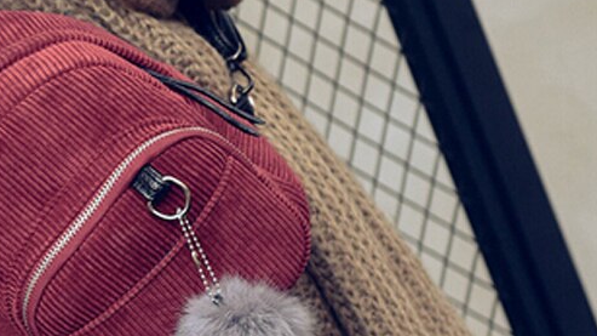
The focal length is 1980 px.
1. How wide do my fingers need to spread to hold the metal zipper teeth?
0.5 cm
2. what is distance of the red corduroy mini backpack at <99, 218> to the camera
89.9 cm
3. Work out how far the metal zipper teeth is from the camera's viewpoint.
90.1 cm
